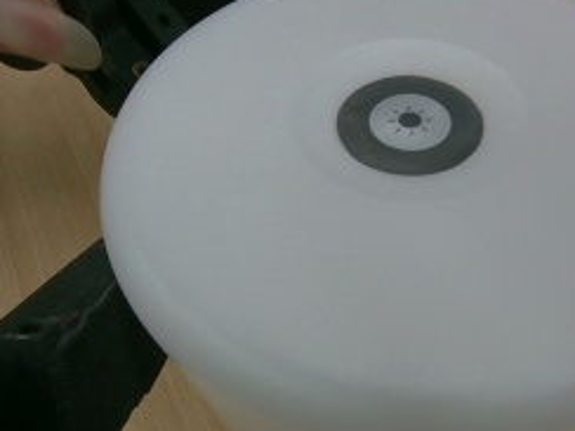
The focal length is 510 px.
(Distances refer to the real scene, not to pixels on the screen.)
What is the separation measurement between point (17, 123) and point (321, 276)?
258mm

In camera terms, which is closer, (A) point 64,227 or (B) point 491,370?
(B) point 491,370

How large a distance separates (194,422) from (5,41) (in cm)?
11.9

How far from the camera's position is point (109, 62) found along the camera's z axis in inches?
4.96

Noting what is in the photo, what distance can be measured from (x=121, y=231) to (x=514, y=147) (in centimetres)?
5.0

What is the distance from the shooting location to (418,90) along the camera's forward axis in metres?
0.070

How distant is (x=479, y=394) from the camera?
4.7 centimetres

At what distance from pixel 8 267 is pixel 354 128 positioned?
0.192 m

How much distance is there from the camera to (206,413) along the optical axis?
0.168 m

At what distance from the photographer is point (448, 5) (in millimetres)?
79

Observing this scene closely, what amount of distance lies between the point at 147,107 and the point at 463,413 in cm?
5.6

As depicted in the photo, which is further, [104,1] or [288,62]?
[104,1]

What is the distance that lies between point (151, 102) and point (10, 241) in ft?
0.585

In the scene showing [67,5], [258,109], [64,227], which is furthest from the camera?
[64,227]

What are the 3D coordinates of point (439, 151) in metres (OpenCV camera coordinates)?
(0.020, -0.008, 0.064)

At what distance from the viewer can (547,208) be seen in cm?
5.7

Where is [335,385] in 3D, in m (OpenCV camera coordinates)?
(0.005, 0.017, 0.050)

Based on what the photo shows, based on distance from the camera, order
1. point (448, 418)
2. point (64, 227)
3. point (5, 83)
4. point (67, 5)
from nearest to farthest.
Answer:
1. point (448, 418)
2. point (67, 5)
3. point (64, 227)
4. point (5, 83)

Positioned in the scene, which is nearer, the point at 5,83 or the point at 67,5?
the point at 67,5

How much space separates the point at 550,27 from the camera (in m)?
0.074

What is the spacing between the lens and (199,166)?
0.066 metres

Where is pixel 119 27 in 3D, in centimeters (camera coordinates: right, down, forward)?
(-3.9, -4.5, 12.7)

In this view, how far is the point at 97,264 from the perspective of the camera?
0.258ft
